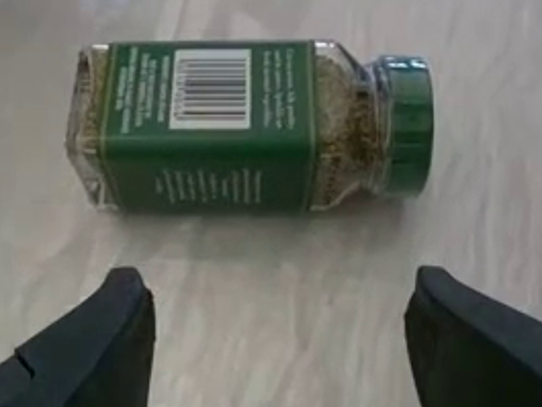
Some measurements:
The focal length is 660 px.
Which would the camera see as farther away: the point at (475, 315) or the point at (187, 346)? -> The point at (187, 346).
Estimate the real-world distance between the green-lidded jar at (252, 127) and the point at (397, 334). A rough figure will do. -> Around 8 cm.
Measure the straight-line distance from the point at (197, 142) to the point at (187, 346). A rough figure will do. -> Around 6 cm.
Verify: the point at (197, 142) has smaller depth from the camera than the point at (133, 318). Answer yes or no. -> No.
What's the straight distance from the point at (301, 393) over to the point at (475, 315)? A rough figure will do. -> Around 12 cm.
how far away is the green-lidded jar at (252, 127) from the camera in this shot
A rough figure will do. -> Around 19 cm.
